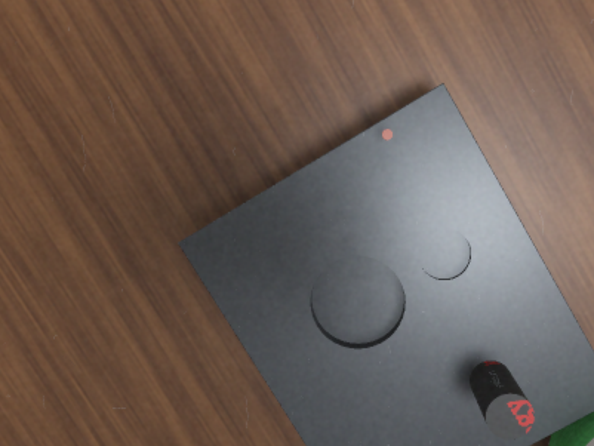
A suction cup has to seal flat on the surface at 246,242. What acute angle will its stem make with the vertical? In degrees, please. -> About 0°.
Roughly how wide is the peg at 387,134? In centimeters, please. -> About 0.5 cm.
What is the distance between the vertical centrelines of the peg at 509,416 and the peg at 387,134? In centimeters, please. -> About 14.2 cm.
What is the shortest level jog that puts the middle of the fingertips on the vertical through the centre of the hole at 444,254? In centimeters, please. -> About 5.4 cm.
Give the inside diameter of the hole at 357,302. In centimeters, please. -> About 5.0 cm.
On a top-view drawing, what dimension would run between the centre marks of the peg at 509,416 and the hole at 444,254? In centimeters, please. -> About 7.3 cm.
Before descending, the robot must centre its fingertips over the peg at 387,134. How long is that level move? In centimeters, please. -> About 9.4 cm.
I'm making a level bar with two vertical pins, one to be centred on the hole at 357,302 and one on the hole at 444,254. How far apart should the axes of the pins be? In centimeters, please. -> About 5.2 cm.
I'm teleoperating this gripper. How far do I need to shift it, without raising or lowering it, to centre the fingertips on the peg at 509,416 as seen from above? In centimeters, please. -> About 7.9 cm.
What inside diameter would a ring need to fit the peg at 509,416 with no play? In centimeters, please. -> About 2.2 cm.
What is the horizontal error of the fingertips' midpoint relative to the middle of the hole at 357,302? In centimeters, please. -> About 0.5 cm.
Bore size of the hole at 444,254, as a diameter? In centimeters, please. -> About 2.8 cm.
